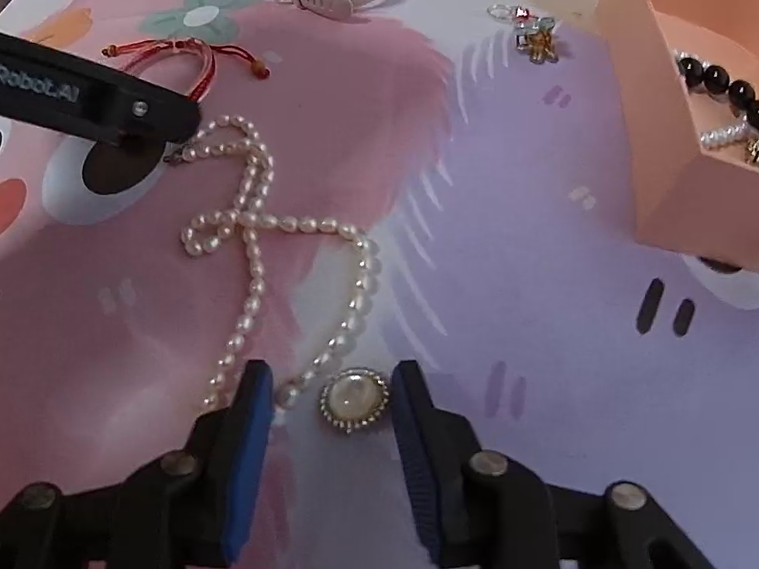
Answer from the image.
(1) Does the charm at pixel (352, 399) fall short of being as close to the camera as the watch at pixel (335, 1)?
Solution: No
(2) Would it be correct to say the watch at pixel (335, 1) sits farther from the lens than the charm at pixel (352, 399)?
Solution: Yes
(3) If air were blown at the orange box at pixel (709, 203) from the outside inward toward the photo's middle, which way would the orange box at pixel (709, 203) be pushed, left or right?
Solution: Left
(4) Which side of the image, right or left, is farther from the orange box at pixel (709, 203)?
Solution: Left
